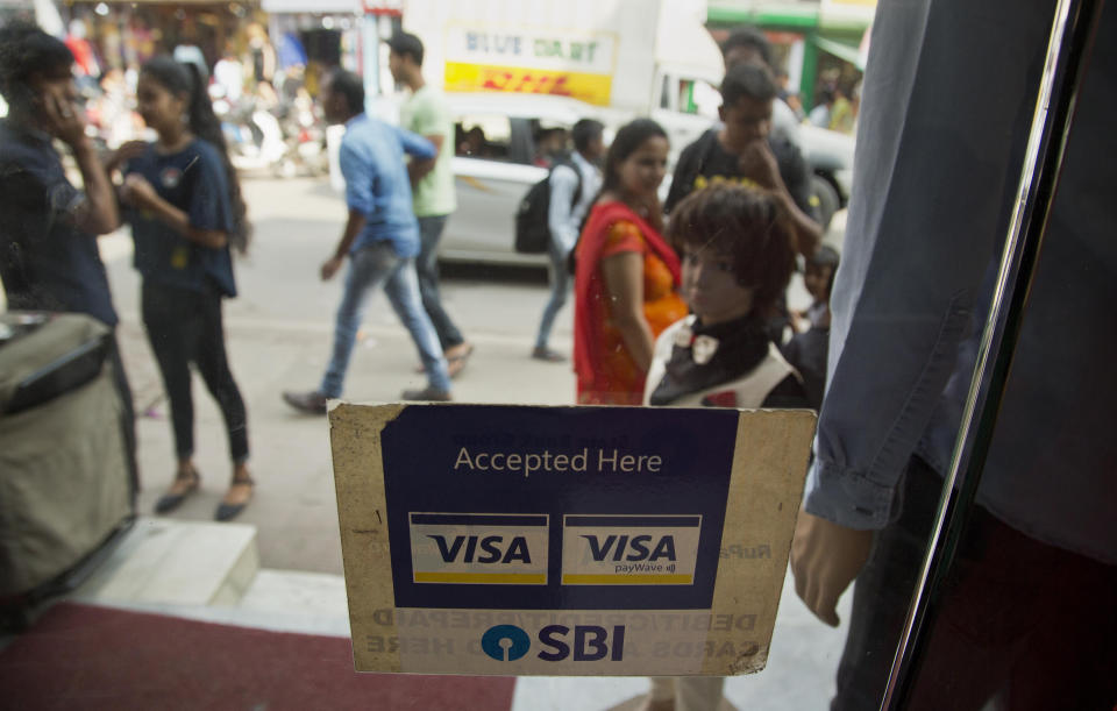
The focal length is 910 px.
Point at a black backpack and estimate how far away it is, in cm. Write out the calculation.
Location: (539, 212)
Edges: (519, 251), (568, 158)
Apparent size = √((568 − 519)² + (251 − 158)²) = 105 px
Physical size ≈ 47.9 cm
Distance = focal length × physical size ÷ apparent size = 910 × 47.9 ÷ 105 = 415.1 cm
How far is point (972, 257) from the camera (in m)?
2.609
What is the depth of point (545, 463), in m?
2.564
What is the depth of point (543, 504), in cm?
261.4
